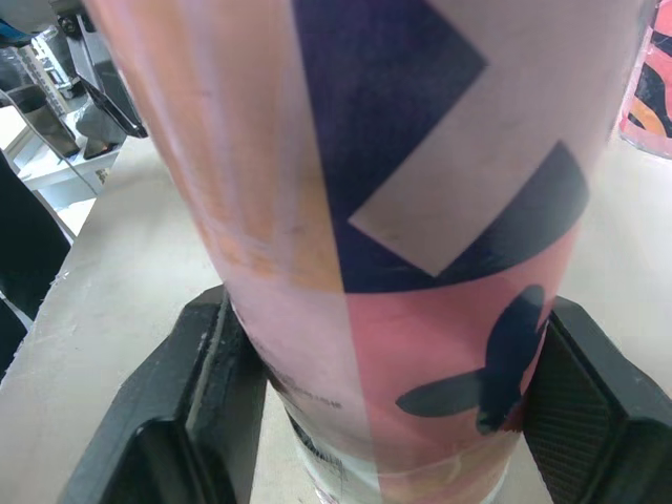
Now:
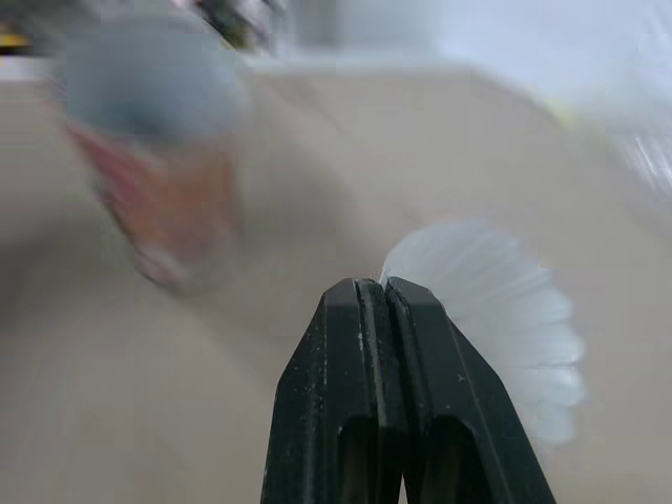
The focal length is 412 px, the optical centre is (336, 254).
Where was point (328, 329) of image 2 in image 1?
on the gripper
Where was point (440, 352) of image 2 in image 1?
on the gripper
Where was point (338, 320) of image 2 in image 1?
on the gripper
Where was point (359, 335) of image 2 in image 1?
on the gripper
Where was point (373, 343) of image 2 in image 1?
on the gripper
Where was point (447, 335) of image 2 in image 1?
on the gripper
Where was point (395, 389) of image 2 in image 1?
on the gripper
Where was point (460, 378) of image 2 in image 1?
on the gripper
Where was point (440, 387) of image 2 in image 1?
on the gripper
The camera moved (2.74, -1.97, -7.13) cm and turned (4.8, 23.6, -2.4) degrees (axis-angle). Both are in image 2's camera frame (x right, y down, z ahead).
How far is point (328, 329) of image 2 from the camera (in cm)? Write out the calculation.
Same point in image 1: it moves with the camera, so can't triangulate
Estimated depth ≈ 7.0 cm
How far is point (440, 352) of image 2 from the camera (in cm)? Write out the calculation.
Same point in image 1: it moves with the camera, so can't triangulate
Estimated depth ≈ 6.5 cm
